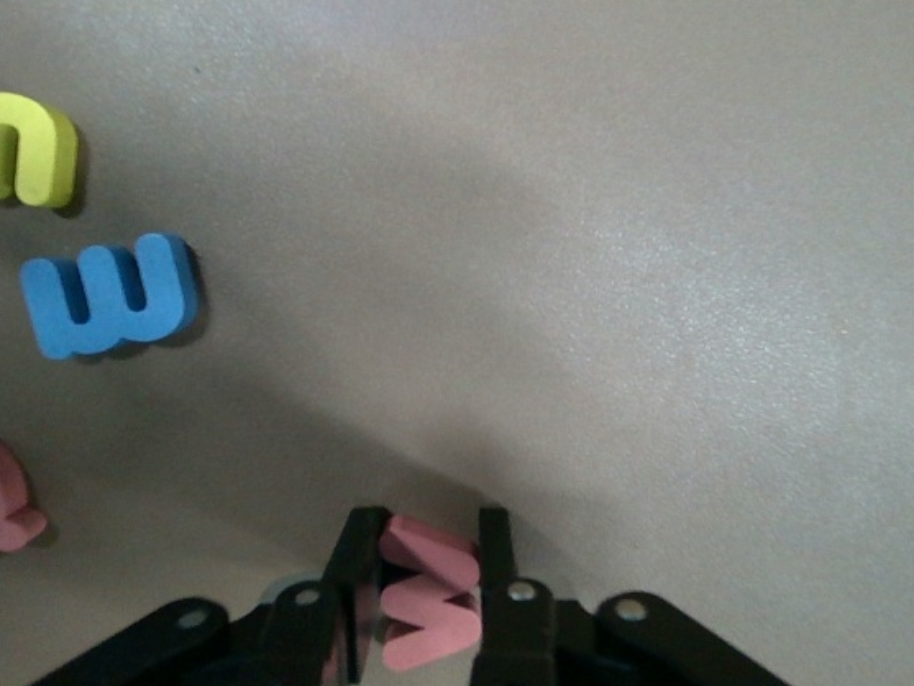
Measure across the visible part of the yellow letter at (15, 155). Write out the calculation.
Physical span ~ 2.5 cm
Edges: (11, 197), (21, 94)
Span in the image = sqrt((21 - 11)**2 + (197 - 94)**2) = 103 px
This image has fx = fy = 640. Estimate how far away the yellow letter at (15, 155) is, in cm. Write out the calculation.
Depth = focal length * physical span / span in the image = 640 * 2.5 / 103 = 15.5 cm
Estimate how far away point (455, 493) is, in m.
0.15
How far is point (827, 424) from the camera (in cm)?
15.3
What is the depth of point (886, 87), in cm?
14.6
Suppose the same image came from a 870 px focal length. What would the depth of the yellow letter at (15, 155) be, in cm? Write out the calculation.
Depth = focal length * physical span / span in the image = 870 * 2.5 / 103 = 21.1 cm
